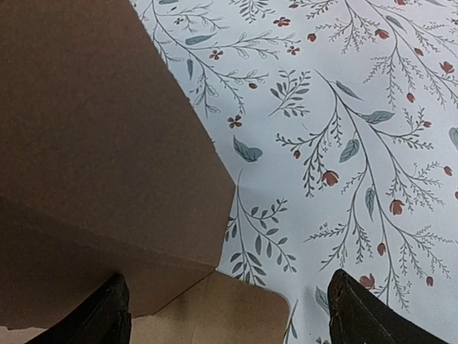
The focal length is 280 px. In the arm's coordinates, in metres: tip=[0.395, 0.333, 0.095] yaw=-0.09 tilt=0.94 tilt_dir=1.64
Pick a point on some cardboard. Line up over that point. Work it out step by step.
Cardboard: at (222, 311)
Spot straight below the gripper: (256, 286)
Offset right in the picture ≈ -0.024 m
Offset up in the picture ≈ -0.017 m
Picture right, in the arm's axes = (cos(yaw), sin(yaw)) = (cos(-0.09), sin(-0.09)) = (0.996, -0.090)
Picture up, in the arm's axes = (-sin(yaw), cos(yaw)) = (0.090, 0.996)
Move = offset right · picture right + offset up · picture up = -0.024 · (0.996, -0.090) + (-0.017) · (0.090, 0.996) = (-0.025, -0.015) m
Goal = tip + move = (0.395, 0.333) + (-0.025, -0.015) = (0.370, 0.318) m
Distance to move = √((-0.025)² + (-0.015)²) = 0.029 m
Lined up before moving (within 0.02 m)? 0.029 ≥ 0.02, so no
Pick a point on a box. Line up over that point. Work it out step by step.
Box: at (94, 177)
Spot straight below the gripper: (256, 286)
Offset right in the picture ≈ -0.025 m
Offset up in the picture ≈ 0.027 m
Picture right, in the arm's axes = (cos(yaw), sin(yaw)) = (cos(-0.09), sin(-0.09)) = (0.996, -0.090)
Picture up, in the arm's axes = (-sin(yaw), cos(yaw)) = (0.090, 0.996)
Move = offset right · picture right + offset up · picture up = -0.025 · (0.996, -0.090) + 0.027 · (0.090, 0.996) = (-0.022, 0.029) m
Goal = tip + move = (0.395, 0.333) + (-0.022, 0.029) = (0.373, 0.362) m
Distance to move = √((-0.022)² + 0.029²) = 0.036 m
Lined up before moving (within 0.02 m)? 0.036 ≥ 0.02, so no
